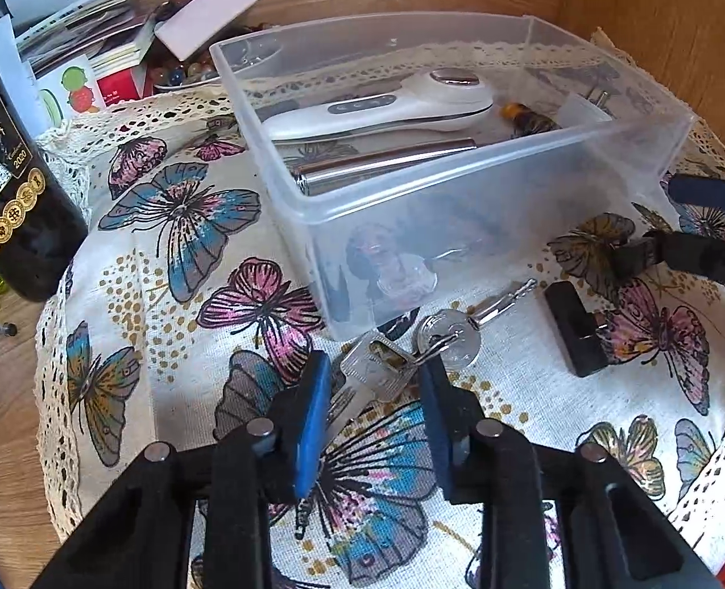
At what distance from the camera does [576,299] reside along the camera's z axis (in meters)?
0.137

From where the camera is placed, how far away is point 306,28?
15.7cm

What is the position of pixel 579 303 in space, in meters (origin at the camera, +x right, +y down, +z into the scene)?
(0.097, 0.005, 0.136)

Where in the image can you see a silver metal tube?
[381,165]

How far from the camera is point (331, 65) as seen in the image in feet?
0.721

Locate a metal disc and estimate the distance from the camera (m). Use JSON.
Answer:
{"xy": [462, 343], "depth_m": 0.129}

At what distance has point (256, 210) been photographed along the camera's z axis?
163 millimetres

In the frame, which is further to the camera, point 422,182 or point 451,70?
point 451,70

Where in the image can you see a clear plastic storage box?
[489, 203]

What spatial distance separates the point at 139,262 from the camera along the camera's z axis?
0.478 ft

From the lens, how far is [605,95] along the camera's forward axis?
0.180 metres

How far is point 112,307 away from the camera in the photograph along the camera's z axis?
0.136m

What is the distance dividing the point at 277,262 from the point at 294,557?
11.6 centimetres

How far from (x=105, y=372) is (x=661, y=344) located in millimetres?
258

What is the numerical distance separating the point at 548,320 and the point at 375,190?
10.5 centimetres

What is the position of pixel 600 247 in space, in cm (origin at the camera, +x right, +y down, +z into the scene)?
(12.6, -2.4, 15.3)

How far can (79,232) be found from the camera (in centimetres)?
16.1

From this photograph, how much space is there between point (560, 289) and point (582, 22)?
44.6cm

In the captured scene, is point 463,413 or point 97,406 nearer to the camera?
point 463,413

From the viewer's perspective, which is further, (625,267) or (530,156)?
(625,267)
